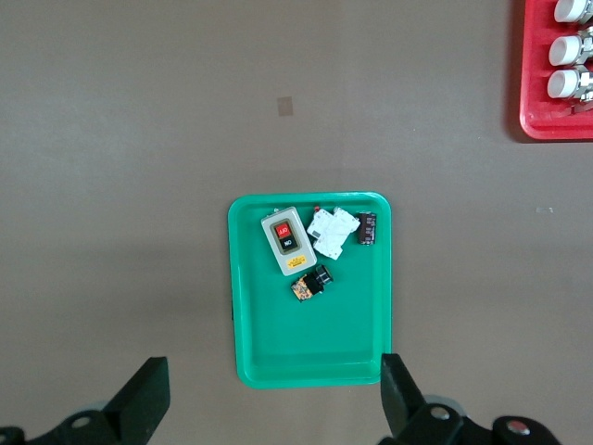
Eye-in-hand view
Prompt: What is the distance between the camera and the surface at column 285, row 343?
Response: 0.633m from the camera.

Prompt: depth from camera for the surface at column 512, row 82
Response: Maybe 0.580m.

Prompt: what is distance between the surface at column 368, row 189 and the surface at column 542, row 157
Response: Just about 0.298m.

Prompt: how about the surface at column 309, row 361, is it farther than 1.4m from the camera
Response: no

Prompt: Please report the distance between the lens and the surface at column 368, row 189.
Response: It's about 0.599m away.

